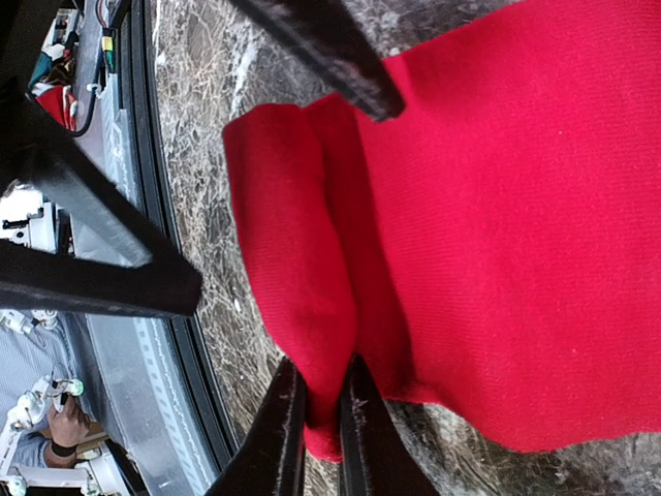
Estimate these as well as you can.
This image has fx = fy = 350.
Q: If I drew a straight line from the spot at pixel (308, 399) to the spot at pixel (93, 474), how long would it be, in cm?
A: 101.4 cm
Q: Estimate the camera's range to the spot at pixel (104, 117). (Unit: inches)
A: 10.3 in
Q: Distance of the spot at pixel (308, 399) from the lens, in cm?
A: 7.1 cm
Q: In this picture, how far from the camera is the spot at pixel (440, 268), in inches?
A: 2.6 in
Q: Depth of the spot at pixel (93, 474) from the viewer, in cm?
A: 66.9 cm
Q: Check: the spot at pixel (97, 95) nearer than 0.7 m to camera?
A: yes
